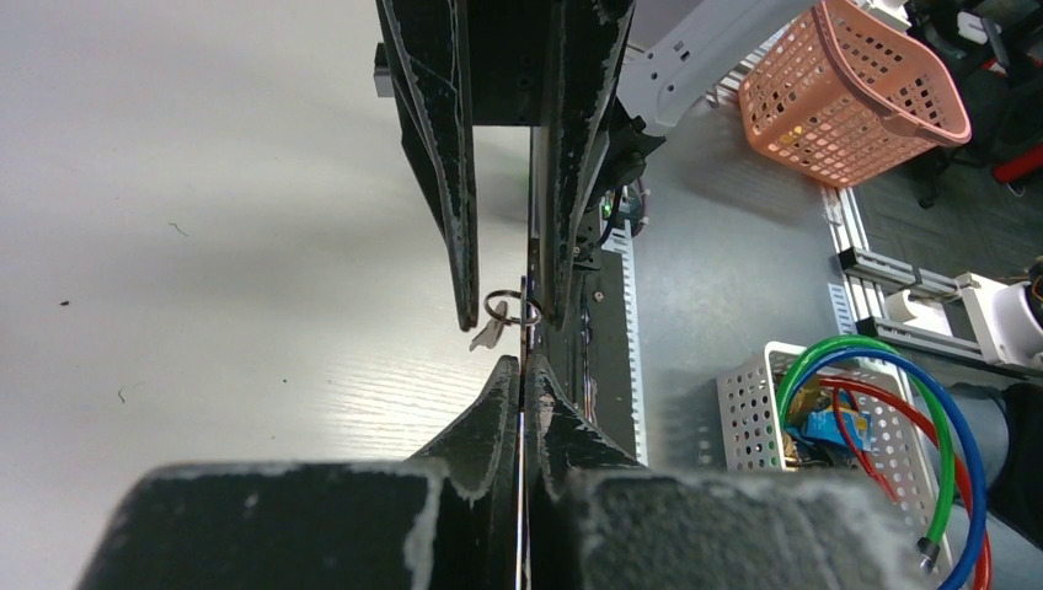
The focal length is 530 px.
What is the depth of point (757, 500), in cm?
3.2
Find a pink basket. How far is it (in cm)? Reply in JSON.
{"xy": [849, 97], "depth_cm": 68.0}
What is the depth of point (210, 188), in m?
0.449
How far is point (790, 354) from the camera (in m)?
0.545
